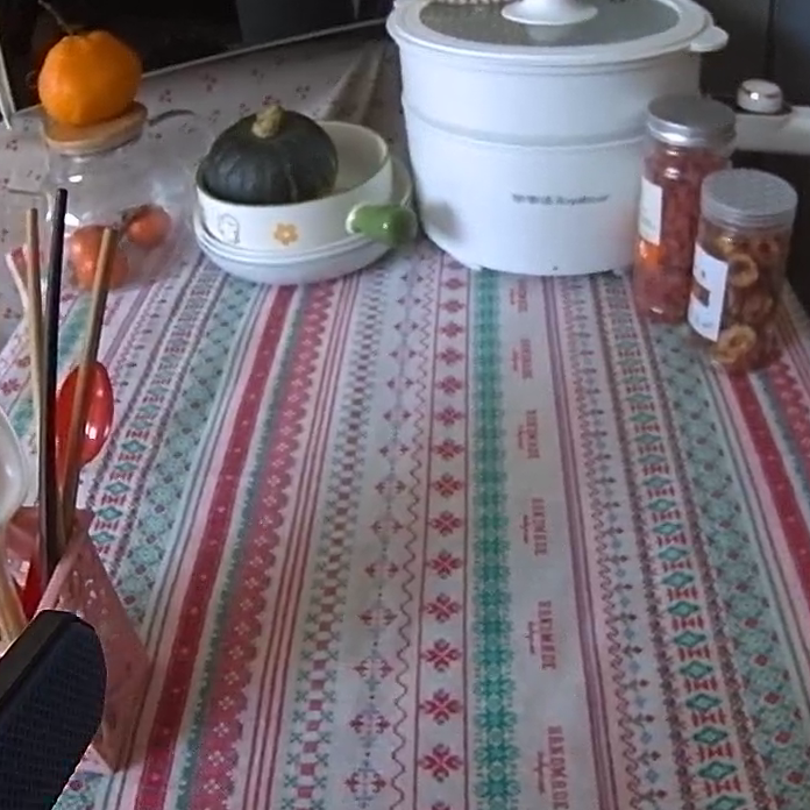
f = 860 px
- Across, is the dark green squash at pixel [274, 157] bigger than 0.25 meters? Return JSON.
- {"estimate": false}
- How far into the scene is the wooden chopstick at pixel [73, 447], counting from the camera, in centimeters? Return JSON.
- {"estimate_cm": 31.4}
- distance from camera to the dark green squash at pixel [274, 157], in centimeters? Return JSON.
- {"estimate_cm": 61.7}
